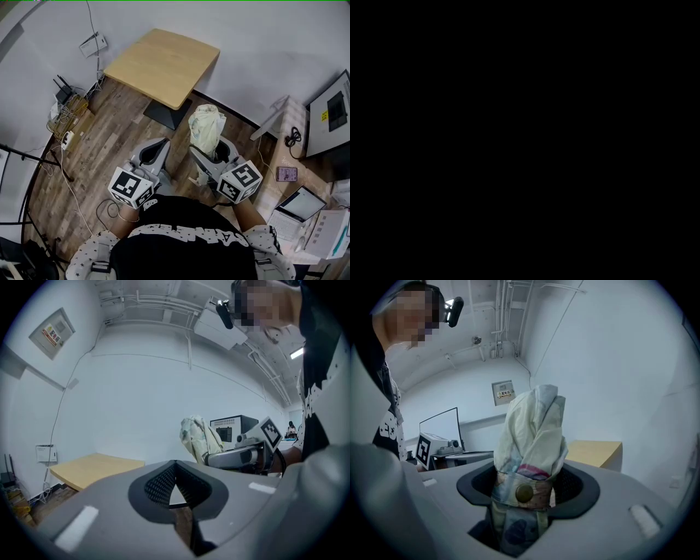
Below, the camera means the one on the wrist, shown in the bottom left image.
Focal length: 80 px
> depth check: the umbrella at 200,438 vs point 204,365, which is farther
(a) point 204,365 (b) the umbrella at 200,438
(a) point 204,365
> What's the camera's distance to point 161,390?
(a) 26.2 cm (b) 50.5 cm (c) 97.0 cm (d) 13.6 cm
(c) 97.0 cm
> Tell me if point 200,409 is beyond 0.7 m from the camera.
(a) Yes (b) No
(a) Yes
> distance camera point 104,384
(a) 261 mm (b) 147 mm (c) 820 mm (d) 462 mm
(c) 820 mm
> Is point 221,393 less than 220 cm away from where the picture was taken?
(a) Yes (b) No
(a) Yes
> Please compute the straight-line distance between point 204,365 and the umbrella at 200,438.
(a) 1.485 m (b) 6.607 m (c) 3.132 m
(a) 1.485 m
